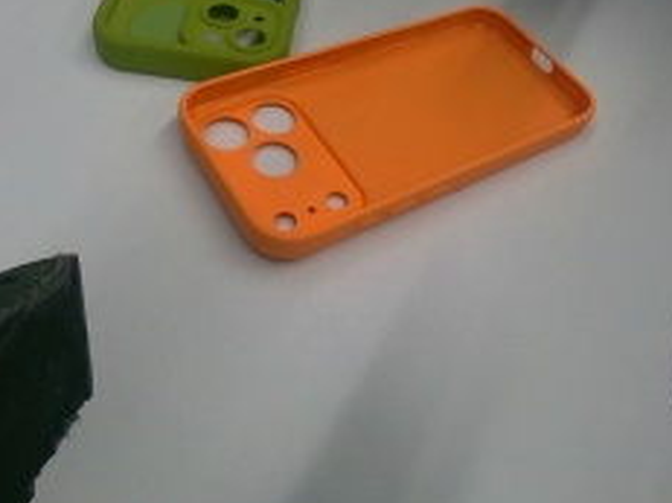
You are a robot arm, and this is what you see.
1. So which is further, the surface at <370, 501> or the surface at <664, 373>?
The surface at <664, 373>
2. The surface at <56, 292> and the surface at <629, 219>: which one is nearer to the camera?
The surface at <56, 292>
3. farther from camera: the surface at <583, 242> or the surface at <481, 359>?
The surface at <583, 242>
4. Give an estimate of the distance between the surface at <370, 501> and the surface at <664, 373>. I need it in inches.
About 4.0 in
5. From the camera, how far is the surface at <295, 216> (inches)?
About 8.1 in
